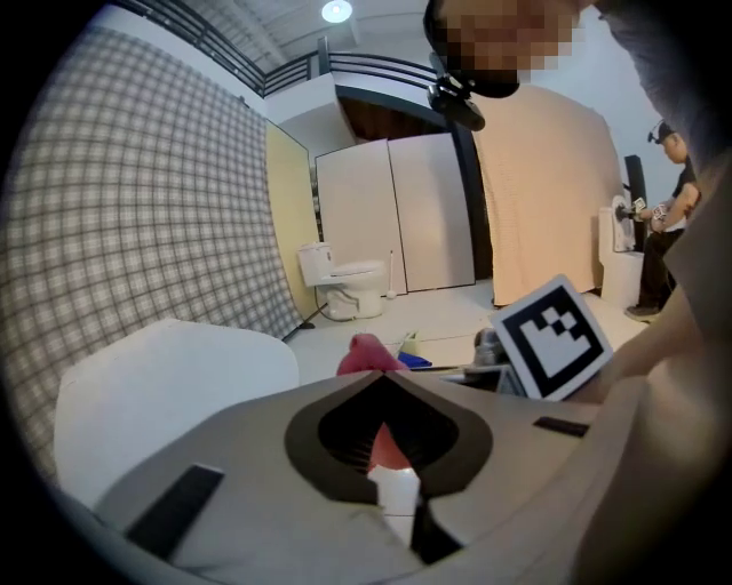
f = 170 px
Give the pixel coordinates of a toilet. x=355, y=275
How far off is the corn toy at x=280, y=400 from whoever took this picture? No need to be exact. not in view
